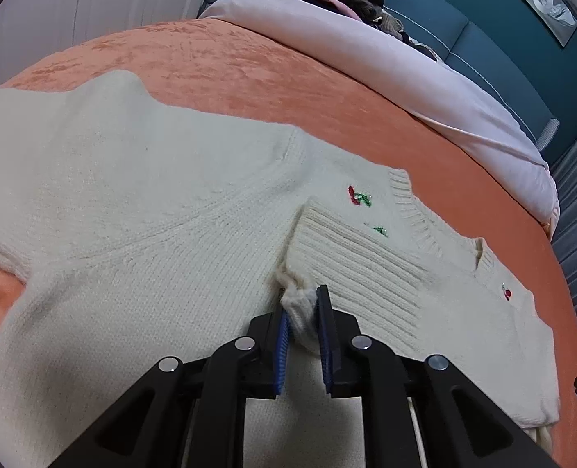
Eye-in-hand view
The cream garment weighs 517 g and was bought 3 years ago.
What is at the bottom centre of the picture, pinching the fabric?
It is a black two-fingered gripper.
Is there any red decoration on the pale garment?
Yes, it has small red decorations on it.
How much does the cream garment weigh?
The cream garment weighs 517 g.
Assess if point x=398, y=124 is at a larger distance from the camera than the cherry embroidery seen at x=358, y=197. Write 1 for yes and 0 for no.
1
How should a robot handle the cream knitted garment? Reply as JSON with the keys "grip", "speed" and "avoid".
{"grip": "gentle but secure pinch on a fold of fabric", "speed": "slow", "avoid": "snagging or stretching the knit"}
Tell me the distance from the viewpoint to the cream sweater seen at x=146, y=226. Use cm. Just the number.
10.5
